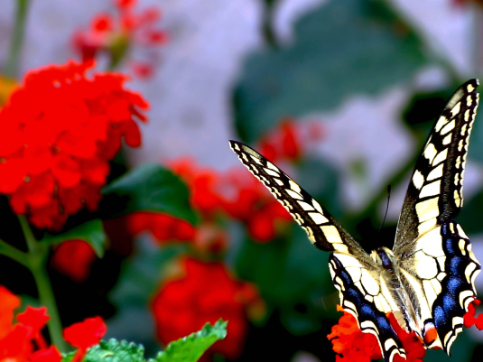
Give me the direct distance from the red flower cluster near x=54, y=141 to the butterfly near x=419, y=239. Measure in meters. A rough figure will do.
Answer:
0.09
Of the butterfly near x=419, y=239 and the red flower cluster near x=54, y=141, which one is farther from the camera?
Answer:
butterfly
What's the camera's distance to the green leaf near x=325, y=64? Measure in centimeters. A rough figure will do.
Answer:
43
